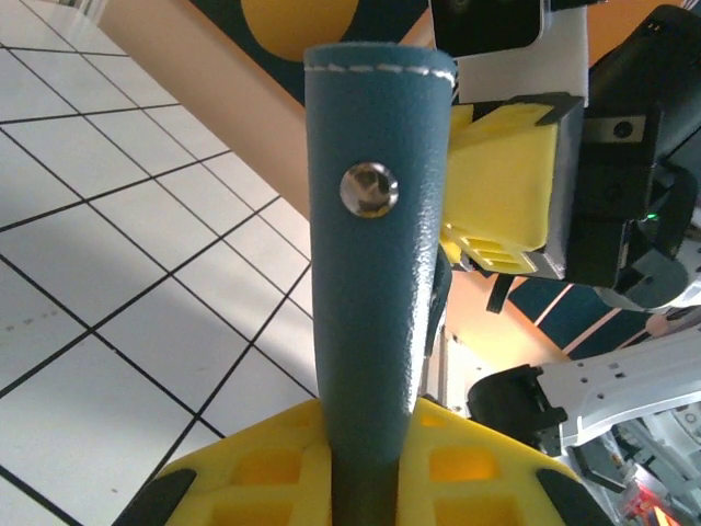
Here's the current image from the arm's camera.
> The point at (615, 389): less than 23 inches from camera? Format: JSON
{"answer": true}
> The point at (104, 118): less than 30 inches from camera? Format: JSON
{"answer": true}
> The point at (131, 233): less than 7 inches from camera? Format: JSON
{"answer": false}
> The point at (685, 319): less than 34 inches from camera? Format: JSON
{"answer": true}
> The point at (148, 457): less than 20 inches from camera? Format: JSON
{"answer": true}
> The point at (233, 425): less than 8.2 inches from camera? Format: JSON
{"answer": false}
